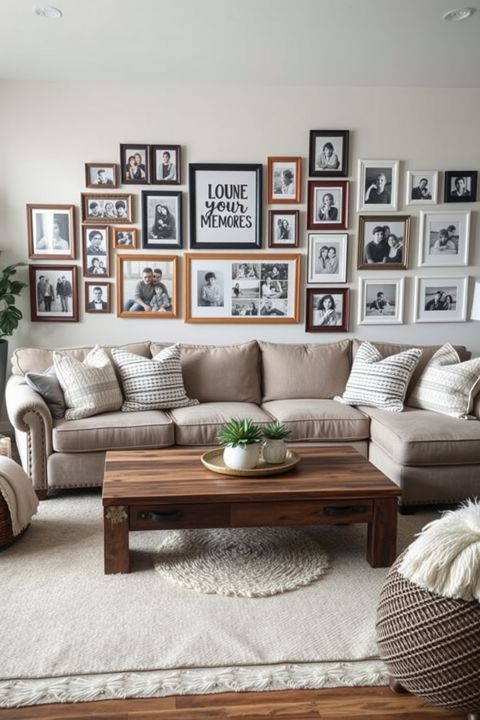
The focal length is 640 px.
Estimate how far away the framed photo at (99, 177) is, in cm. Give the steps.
Endpoints: (85, 175), (118, 175)
Actual size ≈ 24.1 cm
Apparent size = 118 - 85 = 33 px
Distance = focal length * actual size / apparent size = 640 * 24.1 / 33 = 467.4 cm
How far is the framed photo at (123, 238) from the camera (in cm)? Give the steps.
Endpoints: (112, 238), (137, 238)
Actual size ≈ 18.3 cm
Apparent size = 137 - 112 = 25 px
Distance = focal length * actual size / apparent size = 640 * 18.3 / 25 = 468.5 cm
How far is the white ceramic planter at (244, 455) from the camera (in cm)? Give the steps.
Endpoints: (223, 456), (260, 456)
Actual size ≈ 17.0 cm
Apparent size = 260 - 223 = 37 px
Distance = focal length * actual size / apparent size = 640 * 17.0 / 37 = 294.1 cm
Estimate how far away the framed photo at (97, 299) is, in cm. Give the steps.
Endpoints: (97, 281), (97, 313)
Actual size ≈ 23.4 cm
Apparent size = 313 - 281 = 32 px
Distance = focal length * actual size / apparent size = 640 * 23.4 / 32 = 468.0 cm
